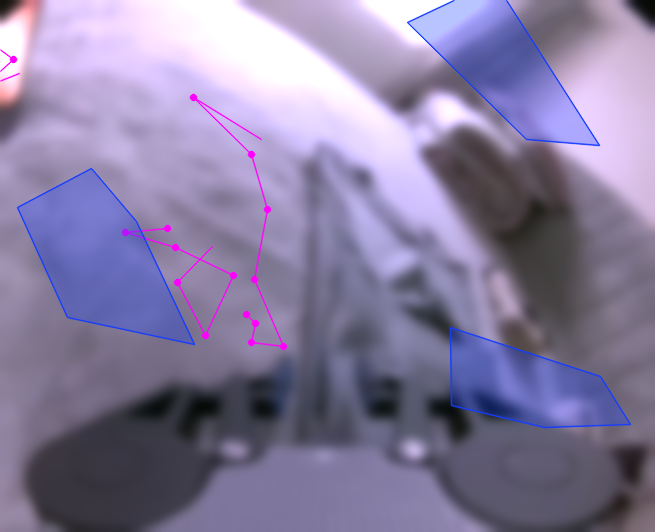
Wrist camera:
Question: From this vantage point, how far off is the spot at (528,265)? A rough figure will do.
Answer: roughly 950 millimeters

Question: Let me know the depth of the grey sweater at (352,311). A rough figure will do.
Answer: roughly 210 millimeters

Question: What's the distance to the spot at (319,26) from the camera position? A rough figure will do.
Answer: roughly 1596 millimeters

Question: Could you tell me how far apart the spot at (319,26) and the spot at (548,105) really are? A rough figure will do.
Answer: roughly 1678 millimeters

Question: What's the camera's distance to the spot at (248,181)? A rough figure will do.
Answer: roughly 238 millimeters

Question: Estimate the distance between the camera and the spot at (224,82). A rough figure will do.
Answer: roughly 318 millimeters

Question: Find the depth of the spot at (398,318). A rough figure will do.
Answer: roughly 247 millimeters

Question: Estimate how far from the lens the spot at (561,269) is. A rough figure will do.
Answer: roughly 850 millimeters

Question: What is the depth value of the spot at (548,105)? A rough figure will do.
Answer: roughly 1334 millimeters

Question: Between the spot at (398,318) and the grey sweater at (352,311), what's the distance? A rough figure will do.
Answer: roughly 57 millimeters

